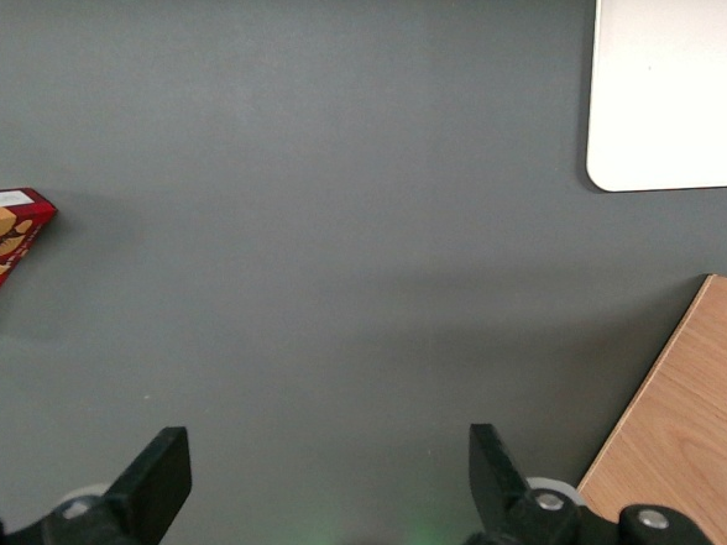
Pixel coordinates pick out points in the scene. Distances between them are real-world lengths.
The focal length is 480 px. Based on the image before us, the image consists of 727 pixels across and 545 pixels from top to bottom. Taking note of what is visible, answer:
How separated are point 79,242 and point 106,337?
0.416 ft

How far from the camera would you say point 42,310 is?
0.610m

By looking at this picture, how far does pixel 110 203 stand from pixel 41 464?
39.2cm

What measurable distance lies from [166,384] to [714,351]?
672 millimetres

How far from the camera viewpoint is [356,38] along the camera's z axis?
0.534 metres

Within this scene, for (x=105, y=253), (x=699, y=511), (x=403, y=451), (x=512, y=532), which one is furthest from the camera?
(x=403, y=451)

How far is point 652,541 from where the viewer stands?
88 millimetres

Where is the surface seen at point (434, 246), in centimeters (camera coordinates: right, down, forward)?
(8.7, -3.2, 59.0)

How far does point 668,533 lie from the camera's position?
90mm

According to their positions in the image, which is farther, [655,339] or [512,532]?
[655,339]

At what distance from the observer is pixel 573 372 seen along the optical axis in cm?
63.1

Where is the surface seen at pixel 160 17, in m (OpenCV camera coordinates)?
(-0.225, -0.282, 0.528)

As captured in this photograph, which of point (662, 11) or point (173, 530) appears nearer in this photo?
point (662, 11)

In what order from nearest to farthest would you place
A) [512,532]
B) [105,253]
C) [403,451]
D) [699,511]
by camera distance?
[512,532] → [699,511] → [105,253] → [403,451]

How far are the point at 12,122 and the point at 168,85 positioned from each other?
0.625 feet

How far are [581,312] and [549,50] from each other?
1.039ft

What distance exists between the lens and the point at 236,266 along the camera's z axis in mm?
596

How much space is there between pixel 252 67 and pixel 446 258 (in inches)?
12.52

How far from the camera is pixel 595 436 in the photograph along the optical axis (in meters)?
0.655

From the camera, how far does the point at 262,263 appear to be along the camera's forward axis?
1.952 ft

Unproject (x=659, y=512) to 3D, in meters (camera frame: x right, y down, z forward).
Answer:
(0.059, 0.048, 0.095)

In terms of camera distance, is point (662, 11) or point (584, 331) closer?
point (662, 11)

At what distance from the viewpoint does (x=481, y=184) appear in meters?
0.573
